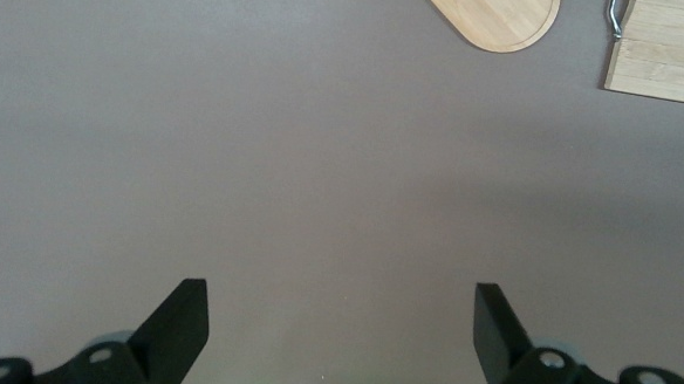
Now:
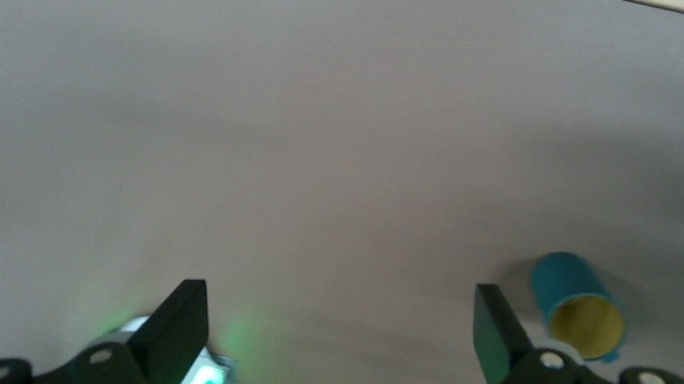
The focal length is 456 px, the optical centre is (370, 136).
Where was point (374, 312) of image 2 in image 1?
hidden
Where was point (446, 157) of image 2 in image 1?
[555, 243]
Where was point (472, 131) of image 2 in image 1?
[577, 220]
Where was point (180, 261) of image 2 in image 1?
[310, 356]
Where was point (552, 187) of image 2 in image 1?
[646, 261]
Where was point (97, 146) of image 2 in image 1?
[229, 259]
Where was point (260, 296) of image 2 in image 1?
[387, 381]
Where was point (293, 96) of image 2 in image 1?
[417, 202]
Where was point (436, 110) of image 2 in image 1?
[545, 204]
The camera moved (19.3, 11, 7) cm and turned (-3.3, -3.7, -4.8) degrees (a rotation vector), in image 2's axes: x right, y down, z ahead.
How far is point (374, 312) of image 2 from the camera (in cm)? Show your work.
In image 1: hidden, so can't triangulate
Depth ≈ 61.0 cm
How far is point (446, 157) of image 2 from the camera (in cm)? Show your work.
In image 1: (555, 243)
Lens distortion: small
Corrected for the turn = (555, 243) rotated by (3.3, 3.7, 4.8) degrees = (579, 235)
Shift in x = 579 - 446 = 133 px
Pixels from centre = 579 - 370 = 209 px
Depth = (focal length * move right - pixels from centre * move ahead) / shift = (456 * 19.3 - 209 * 7) / 133 = (8800.8 - 1463) / 133 = 7337.8 / 133 = 55.2 cm
